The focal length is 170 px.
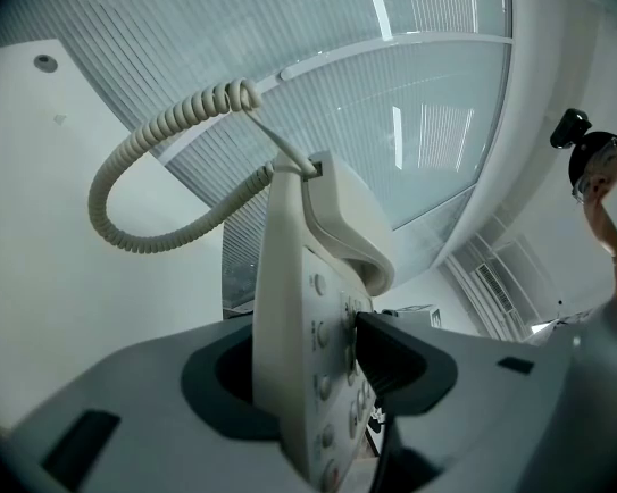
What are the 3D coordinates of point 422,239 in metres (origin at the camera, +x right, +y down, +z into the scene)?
(1.054, -0.058, 1.400)

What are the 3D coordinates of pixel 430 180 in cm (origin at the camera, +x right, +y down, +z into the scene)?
(67.8, -36.8, 78.2)

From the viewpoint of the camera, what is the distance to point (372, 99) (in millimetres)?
414

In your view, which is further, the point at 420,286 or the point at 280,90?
the point at 420,286

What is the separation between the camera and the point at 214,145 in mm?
430

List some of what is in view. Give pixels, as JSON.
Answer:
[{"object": "coiled cord", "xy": [102, 185]}]

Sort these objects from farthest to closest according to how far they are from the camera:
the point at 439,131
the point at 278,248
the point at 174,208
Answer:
the point at 439,131
the point at 174,208
the point at 278,248

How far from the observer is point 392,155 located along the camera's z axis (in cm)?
60.8

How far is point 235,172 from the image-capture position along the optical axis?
1.706 feet

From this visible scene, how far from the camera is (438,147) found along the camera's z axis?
2.004 feet

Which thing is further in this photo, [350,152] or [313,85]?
[350,152]

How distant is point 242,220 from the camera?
69.7cm

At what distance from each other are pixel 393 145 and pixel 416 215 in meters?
0.638

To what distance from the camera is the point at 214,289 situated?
411 mm

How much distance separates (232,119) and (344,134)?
1.174 feet

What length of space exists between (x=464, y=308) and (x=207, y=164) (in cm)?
386.2

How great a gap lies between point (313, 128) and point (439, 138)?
0.607 m

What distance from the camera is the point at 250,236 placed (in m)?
0.785
